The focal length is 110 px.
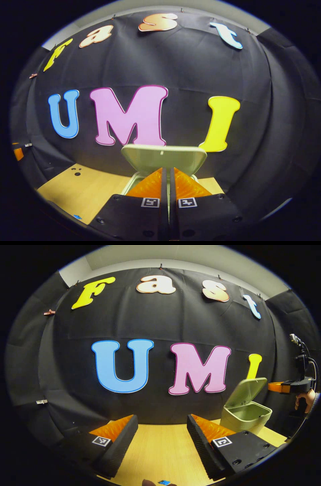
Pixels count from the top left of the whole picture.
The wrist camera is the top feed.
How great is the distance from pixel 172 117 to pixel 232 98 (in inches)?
11.06

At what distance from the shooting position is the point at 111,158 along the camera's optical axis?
1.714 feet

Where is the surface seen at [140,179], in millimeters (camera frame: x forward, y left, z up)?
(304, 71, -219)

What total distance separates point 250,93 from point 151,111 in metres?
0.480

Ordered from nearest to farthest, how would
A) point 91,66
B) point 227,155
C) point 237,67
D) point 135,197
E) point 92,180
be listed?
point 135,197, point 237,67, point 91,66, point 227,155, point 92,180

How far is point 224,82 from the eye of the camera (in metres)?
0.367

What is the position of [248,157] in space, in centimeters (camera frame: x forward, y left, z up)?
(45.4, -54.3, -26.0)

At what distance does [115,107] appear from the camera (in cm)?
41.8

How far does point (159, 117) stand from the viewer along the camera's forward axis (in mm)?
425

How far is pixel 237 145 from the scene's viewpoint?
443 mm

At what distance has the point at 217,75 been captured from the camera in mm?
362

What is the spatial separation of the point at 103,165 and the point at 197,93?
718mm

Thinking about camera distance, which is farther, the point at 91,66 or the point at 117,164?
the point at 117,164

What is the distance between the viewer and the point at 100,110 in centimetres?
42.3

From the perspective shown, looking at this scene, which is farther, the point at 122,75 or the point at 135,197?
the point at 122,75

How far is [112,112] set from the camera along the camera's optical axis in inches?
16.71

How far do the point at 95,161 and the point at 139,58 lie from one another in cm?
70.8

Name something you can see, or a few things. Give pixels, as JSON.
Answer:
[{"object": "upright lid", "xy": [163, 157]}]
